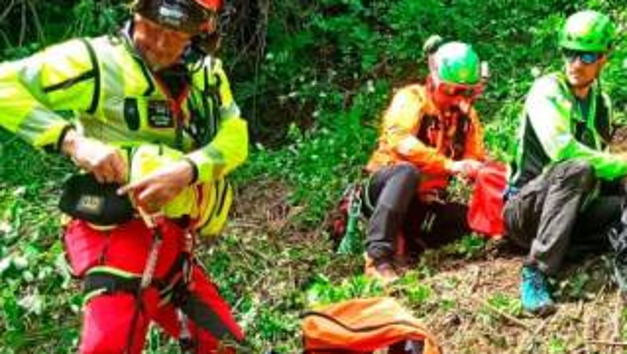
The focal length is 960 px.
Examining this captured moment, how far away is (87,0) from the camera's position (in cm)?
710

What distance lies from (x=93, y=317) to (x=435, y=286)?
2.18 meters

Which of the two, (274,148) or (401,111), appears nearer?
(401,111)

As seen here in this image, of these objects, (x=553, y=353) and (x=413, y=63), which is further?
(x=413, y=63)

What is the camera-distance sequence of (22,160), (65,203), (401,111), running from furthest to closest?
1. (22,160)
2. (401,111)
3. (65,203)

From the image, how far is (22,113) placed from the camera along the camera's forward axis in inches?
147

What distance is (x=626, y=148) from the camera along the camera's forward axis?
20.4 feet

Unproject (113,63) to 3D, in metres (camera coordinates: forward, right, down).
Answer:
(3.83, -0.75, -0.43)

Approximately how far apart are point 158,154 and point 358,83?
496cm

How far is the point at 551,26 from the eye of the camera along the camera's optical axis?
8.17 m

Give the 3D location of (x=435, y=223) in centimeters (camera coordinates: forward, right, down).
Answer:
(598, 76, 29)

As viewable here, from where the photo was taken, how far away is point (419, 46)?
8.69m

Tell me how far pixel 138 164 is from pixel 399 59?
523cm

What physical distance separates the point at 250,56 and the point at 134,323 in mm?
5054

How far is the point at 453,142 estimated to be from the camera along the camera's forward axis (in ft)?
19.8

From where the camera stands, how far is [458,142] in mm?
6046

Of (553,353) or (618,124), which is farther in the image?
(618,124)

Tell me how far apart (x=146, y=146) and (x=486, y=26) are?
5521 millimetres

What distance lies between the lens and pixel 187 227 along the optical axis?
3985 millimetres

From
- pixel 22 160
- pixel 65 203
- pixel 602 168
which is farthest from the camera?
pixel 22 160

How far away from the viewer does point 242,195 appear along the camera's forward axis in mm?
7386

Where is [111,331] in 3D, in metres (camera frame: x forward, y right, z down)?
(3.73, -0.72, 0.56)

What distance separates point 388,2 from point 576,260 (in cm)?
488
